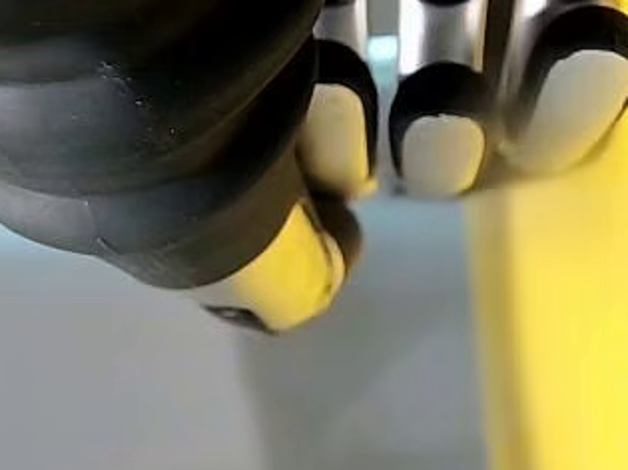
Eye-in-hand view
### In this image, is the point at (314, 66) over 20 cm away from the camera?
Nope

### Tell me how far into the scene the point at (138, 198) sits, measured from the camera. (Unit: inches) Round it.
Approx. 3 in

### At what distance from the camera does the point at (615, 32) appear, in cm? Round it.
Approx. 10 cm

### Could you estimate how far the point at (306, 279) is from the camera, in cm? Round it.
Approx. 11 cm

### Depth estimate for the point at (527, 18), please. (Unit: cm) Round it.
Approx. 11 cm

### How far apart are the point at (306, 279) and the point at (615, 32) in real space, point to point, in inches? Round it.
Approx. 3 in

